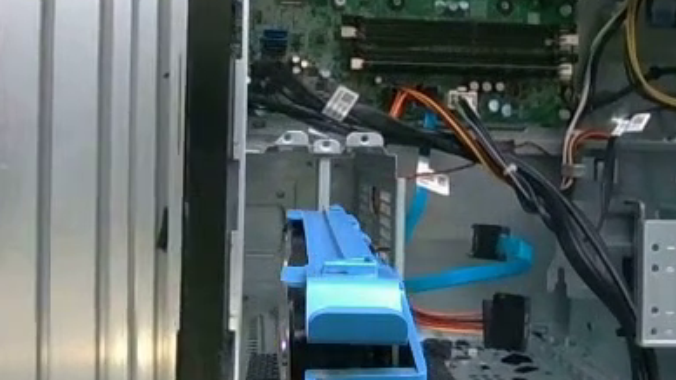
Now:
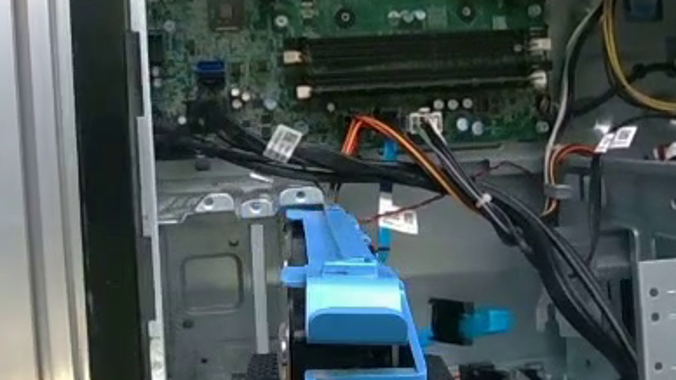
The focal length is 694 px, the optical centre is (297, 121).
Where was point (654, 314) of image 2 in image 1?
[654, 266]
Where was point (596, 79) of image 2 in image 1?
[616, 76]
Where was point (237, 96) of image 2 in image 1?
[297, 63]
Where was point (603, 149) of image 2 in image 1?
[618, 132]
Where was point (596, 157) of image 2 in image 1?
[611, 140]
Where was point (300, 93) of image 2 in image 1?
[354, 64]
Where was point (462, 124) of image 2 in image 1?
[494, 106]
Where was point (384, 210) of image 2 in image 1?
[421, 170]
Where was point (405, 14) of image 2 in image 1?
[450, 4]
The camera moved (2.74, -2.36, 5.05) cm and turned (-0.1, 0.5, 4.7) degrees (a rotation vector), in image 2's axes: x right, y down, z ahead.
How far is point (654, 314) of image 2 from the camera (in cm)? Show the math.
In image 1: (654, 266)
Lens distortion: small
With the camera's turn undone = (654, 266) rotated by (0.1, -0.5, -4.7) degrees = (657, 235)
Disparity in y = 235 − 314 = -79 px
Pixels from centre = 235 − 121 = 114 px
Depth = (focal length × move down − pixels from centre × move ahead) ÷ disparity = (694 × (-2.36) − 114 × 5.05) ÷ (-79) = (-1637.84 − 575.7) ÷ (-79) = -2213.54 ÷ (-79) = 28.0 cm
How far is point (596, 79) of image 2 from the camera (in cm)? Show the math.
In image 1: (616, 76)
Lens distortion: small
With the camera's turn undone = (616, 76) rotated by (0.1, -0.5, -4.7) degrees = (604, 49)
Disparity in y = 49 − 79 = -30 px
Pixels from centre = 49 − 121 = -72 px
Depth = (focal length × move down − pixels from centre × move ahead) ÷ disparity = (694 × (-2.36) − (-72) × 5.05) ÷ (-30) = (-1637.84 − (-363.6)) ÷ (-30) = -1274.24 ÷ (-30) = 42.5 cm
